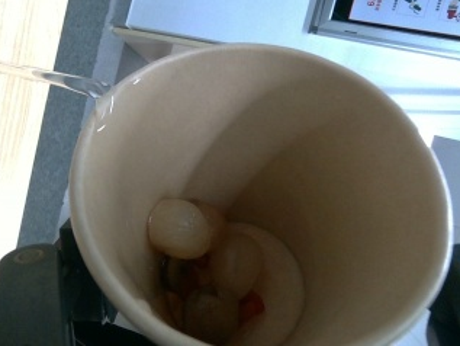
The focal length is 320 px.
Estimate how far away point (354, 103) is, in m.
0.087
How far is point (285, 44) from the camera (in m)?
1.374
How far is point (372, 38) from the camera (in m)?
1.315
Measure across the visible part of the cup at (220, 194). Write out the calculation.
Actual size ≈ 7.9 cm
Endpoints: (70, 194), (447, 194)
Apparent size = 447 - 70 = 377 px
